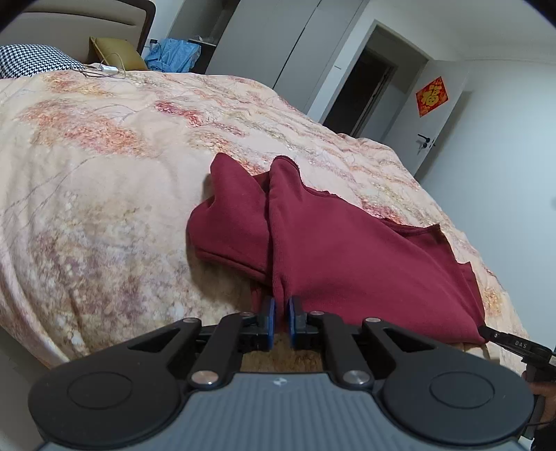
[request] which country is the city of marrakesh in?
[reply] marrakesh is in morocco.
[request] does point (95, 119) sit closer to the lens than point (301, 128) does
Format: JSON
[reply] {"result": true}
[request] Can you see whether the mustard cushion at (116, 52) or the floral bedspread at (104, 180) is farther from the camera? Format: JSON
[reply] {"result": "mustard cushion"}
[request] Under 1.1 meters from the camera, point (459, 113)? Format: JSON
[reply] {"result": false}
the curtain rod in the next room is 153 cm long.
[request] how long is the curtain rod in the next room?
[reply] the curtain rod in the next room is 153 cm long.
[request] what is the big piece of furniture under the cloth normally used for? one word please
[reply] sleeping
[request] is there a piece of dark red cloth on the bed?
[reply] yes, a dark red cloth is lying on the bed.
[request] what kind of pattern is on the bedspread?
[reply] it has a faded floral pattern in reddish and cream tones.
